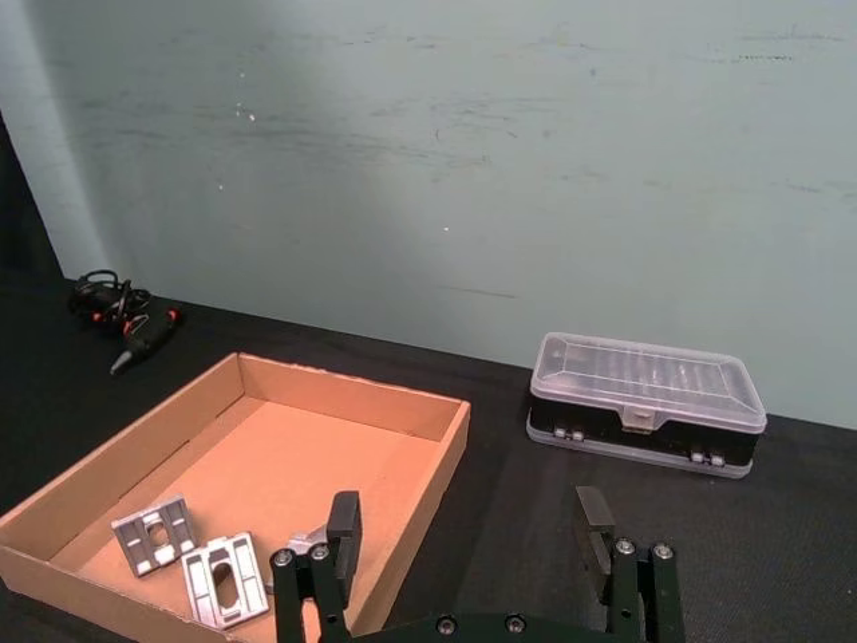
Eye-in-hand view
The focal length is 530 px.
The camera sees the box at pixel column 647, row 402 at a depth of 0.362 m.
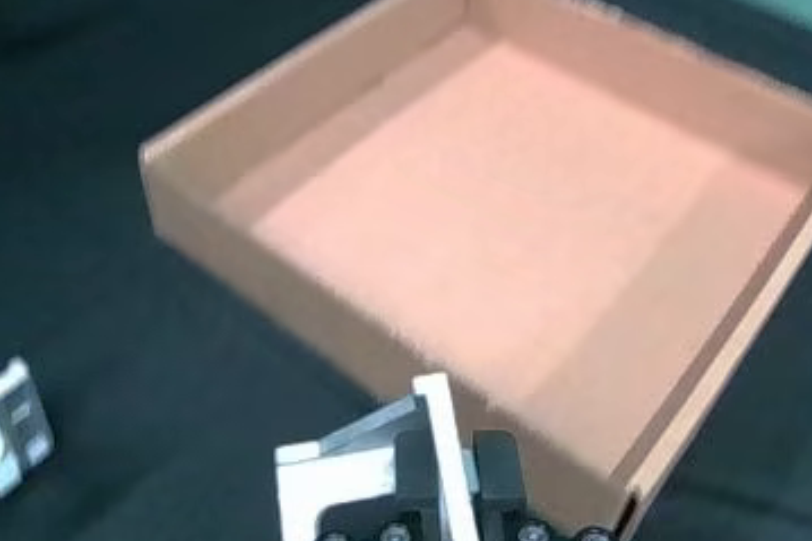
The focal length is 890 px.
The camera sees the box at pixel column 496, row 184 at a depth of 0.368 m.
